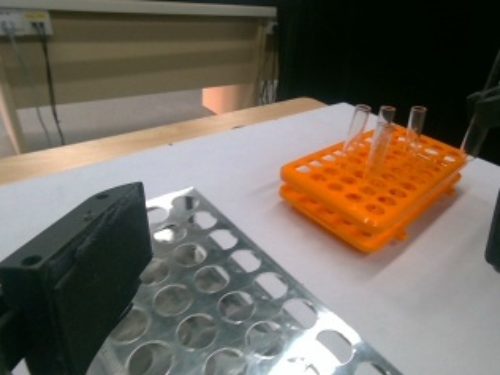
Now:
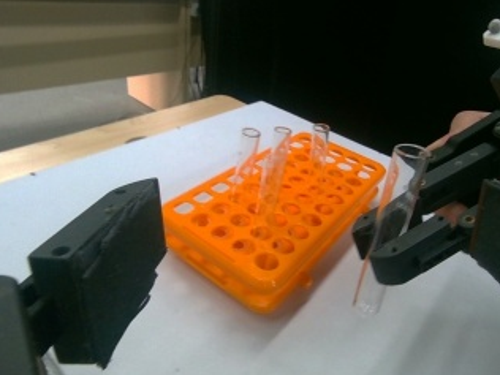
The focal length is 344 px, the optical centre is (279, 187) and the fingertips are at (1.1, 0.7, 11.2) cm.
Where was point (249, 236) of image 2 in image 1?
[357, 191]
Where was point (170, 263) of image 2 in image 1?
[285, 214]
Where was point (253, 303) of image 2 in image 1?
[361, 242]
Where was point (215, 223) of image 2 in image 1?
[329, 181]
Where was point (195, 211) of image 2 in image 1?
[312, 171]
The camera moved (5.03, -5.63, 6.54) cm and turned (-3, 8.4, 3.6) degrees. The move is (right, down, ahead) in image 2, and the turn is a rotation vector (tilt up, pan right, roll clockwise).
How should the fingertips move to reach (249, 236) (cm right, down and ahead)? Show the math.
Same point in image 1: (357, 191)
Lens distortion: small
Corrected for the turn = (357, 191) rotated by (3, -8.4, -3.6) degrees = (305, 170)
Shift in y = 170 - 236 = -66 px
Pixels from centre = 170 - 187 = -17 px
Depth = (focal length * move down - pixels from centre * move ahead) / shift = (344 * (-5.63) - (-17) * 6.54) / (-66) = (-1936.72 - (-111.18)) / (-66) = -1825.54 / (-66) = 27.7 cm
Right of the camera = (x - centre x) * depth / focal length = (249 - 279) * 27.7 / 344 = -2.4 cm
Down from the camera = (y - centre y) * depth / focal length = (236 - 187) * 27.7 / 344 = 3.9 cm
Offset = (right, down, depth) - fingertips = (-2.4, 3.9, 27.7) - (1.1, 0.7, 11.2) = (-3.5, 3.2, 16.5) cm
Would the fingertips close on that exact spot? no
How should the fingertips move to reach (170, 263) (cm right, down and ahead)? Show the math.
Same point in image 1: (285, 214)
Lens distortion: small
Corrected for the turn = (285, 214) rotated by (3, -8.4, -3.6) degrees = (236, 197)
Shift in x = 236 - 170 = 66 px
Pixels from centre = 236 - 279 = -43 px
Depth = (focal length * move right - pixels from centre * move ahead) / shift = (344 * 5.03 - (-43) * 6.54) / 66 = (1730.32 - (-281.22)) / 66 = 2011.54 / 66 = 30.5 cm
Right of the camera = (x - centre x) * depth / focal length = (170 - 279) * 30.5 / 344 = -9.7 cm
Down from the camera = (y - centre y) * depth / focal length = (263 - 187) * 30.5 / 344 = 6.7 cm
Offset = (right, down, depth) - fingertips = (-9.7, 6.7, 30.5) - (1.1, 0.7, 11.2) = (-10.8, 6.0, 19.3) cm
Would the fingertips close on that exact spot? no
